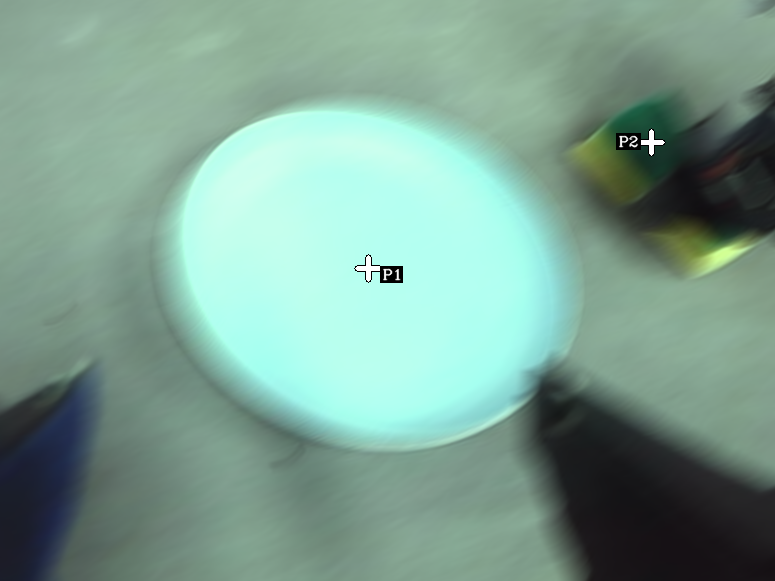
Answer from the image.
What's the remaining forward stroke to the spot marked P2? ~33.3 cm
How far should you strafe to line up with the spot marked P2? 19.3 cm to the right
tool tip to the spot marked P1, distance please ~28.5 cm
